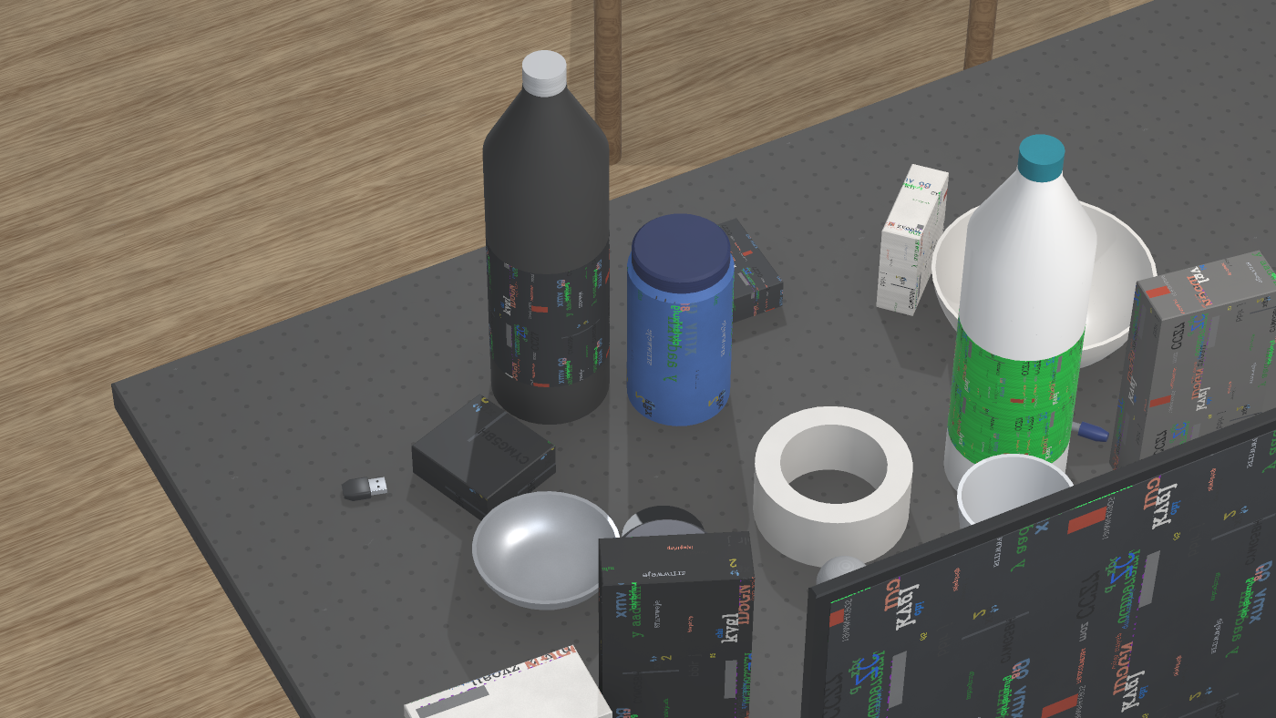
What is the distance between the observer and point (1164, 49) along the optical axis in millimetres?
2852

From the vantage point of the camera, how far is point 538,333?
2.49 meters

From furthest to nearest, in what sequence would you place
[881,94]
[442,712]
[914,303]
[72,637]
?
[881,94] > [72,637] > [914,303] > [442,712]

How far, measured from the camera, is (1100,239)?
2636mm

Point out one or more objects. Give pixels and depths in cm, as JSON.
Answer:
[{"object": "bottle", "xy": [548, 250], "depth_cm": 243.0}]

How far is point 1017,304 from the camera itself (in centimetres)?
235.3

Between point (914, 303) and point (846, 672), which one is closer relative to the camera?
point (846, 672)

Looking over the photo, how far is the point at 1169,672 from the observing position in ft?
6.60

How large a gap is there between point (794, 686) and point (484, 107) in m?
1.46

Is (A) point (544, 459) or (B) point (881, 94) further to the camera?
(B) point (881, 94)

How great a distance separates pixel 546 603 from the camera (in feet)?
7.88

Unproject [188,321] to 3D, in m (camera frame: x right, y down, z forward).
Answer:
(-0.453, -0.038, 3.515)

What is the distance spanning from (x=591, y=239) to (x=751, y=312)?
9.01 inches

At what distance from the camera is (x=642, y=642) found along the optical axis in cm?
226.0

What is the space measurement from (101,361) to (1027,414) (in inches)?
52.00

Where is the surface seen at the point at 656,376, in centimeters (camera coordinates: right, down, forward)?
(1.3, 1.3, 251.7)

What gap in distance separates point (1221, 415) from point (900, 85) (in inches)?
52.96

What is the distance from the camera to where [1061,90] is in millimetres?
2816
